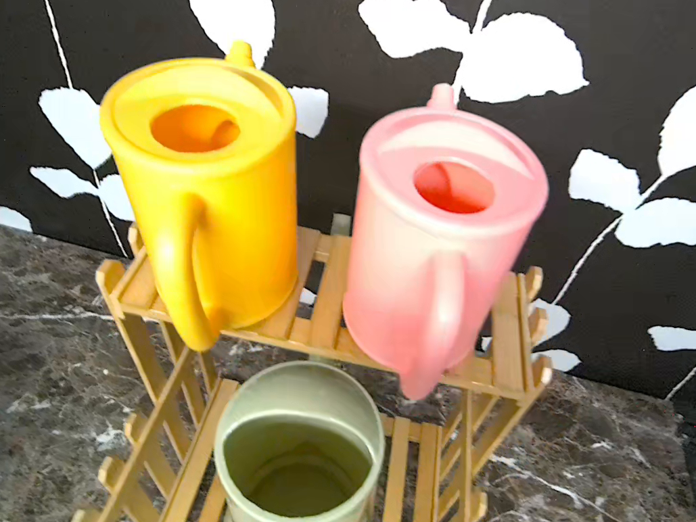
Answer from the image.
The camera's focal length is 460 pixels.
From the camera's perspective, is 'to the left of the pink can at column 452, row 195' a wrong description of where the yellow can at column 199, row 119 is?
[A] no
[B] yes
[A] no
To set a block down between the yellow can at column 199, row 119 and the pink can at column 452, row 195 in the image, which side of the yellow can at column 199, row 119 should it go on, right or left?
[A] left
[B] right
[B] right
